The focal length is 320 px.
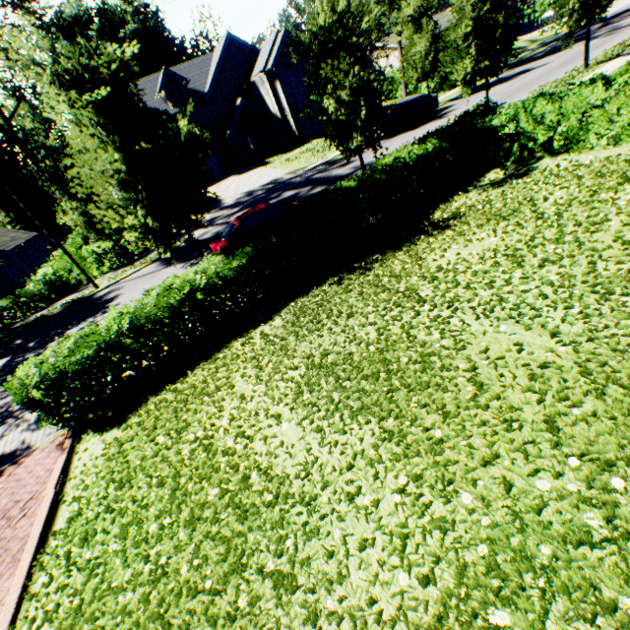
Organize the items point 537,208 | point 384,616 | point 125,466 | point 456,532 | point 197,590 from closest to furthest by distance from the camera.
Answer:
point 384,616, point 456,532, point 197,590, point 125,466, point 537,208

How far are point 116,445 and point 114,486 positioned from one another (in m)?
1.44

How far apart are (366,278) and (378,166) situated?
4843mm

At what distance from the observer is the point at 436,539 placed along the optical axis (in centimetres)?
254

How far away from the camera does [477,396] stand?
136 inches

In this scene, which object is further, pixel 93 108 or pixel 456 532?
pixel 93 108

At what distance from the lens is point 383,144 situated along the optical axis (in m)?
21.8

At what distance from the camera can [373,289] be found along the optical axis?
6863 millimetres

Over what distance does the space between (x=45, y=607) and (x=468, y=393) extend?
5.65 metres

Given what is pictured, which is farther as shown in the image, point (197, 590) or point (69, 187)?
point (69, 187)

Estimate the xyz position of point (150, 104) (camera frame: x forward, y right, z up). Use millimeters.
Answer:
(32000, -16750, 21350)

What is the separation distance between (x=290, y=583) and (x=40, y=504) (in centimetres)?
553

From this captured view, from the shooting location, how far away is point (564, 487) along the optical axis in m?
2.38

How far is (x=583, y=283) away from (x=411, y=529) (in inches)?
154

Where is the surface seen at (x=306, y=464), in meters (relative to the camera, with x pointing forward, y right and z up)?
(3.80, -0.10, -1.80)

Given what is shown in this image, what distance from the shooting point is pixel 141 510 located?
169 inches

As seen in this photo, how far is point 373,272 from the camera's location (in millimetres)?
7664

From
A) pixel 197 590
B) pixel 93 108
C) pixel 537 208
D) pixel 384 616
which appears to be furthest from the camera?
pixel 93 108

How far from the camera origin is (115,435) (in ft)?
21.8

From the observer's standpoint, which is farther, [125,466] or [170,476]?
[125,466]

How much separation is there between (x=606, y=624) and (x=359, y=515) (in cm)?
179

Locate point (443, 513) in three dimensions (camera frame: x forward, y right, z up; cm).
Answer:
(270, 110, -170)

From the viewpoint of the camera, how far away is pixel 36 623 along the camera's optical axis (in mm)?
3535
